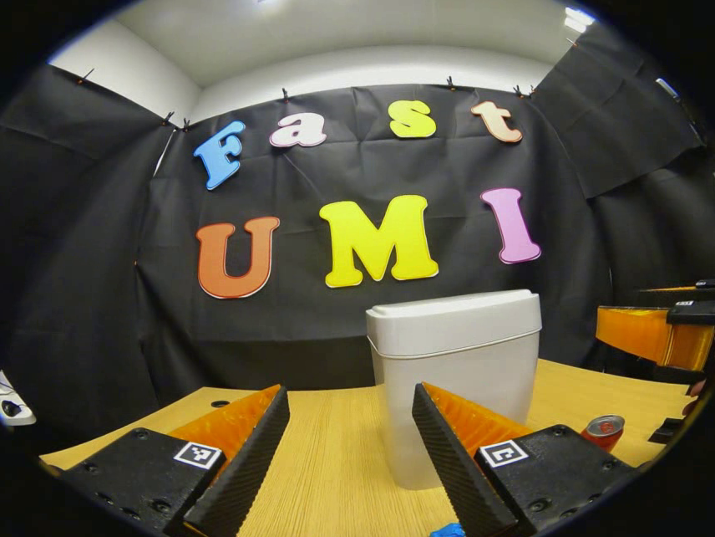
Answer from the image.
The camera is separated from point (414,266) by 77.0 centimetres.
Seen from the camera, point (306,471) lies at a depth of 29.2 centimetres.
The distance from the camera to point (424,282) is 76.1 centimetres.
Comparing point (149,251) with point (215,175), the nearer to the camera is point (149,251).
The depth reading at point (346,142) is 86.9 centimetres.
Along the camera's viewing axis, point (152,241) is 72.4 centimetres out.
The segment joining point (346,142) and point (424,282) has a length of 61.9 centimetres.
